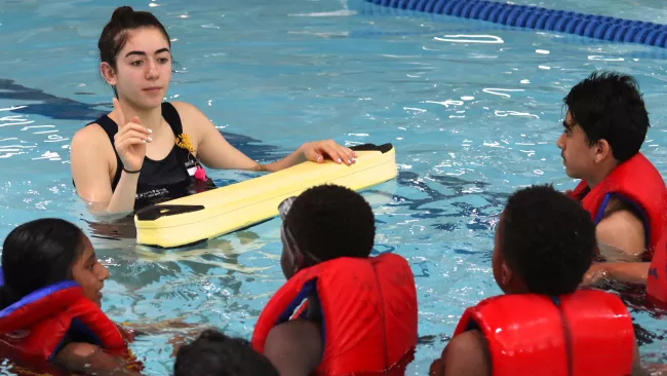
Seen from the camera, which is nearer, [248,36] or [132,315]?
[132,315]

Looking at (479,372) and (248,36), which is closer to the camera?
(479,372)

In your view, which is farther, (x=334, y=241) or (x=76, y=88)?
(x=76, y=88)

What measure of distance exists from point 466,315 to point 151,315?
2.21 meters

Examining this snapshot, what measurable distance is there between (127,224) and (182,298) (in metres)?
1.22

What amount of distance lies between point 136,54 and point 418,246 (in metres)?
1.64

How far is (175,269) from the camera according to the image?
782cm

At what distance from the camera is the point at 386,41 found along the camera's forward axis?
16794mm

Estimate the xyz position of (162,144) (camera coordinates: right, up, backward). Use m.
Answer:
(-0.89, 0.23, -8.97)

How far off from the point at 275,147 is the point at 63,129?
1594 millimetres

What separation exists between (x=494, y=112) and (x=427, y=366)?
22.9 ft

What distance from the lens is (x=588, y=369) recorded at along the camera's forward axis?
495 cm

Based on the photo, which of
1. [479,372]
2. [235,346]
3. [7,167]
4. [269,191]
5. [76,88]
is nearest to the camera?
[235,346]

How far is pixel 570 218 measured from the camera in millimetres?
4926

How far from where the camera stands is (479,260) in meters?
8.00

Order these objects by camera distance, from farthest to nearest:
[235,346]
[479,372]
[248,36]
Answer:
1. [248,36]
2. [479,372]
3. [235,346]

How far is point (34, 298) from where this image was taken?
17.3 feet

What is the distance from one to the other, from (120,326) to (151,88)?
2.26 metres

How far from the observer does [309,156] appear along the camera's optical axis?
9.30 metres

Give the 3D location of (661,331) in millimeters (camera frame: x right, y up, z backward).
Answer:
(1201, -524, -6319)

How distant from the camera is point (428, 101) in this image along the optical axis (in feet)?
43.4

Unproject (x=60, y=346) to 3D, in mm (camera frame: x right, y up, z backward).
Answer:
(-872, -505, -5502)

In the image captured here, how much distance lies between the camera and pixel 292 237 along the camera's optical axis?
17.7 ft
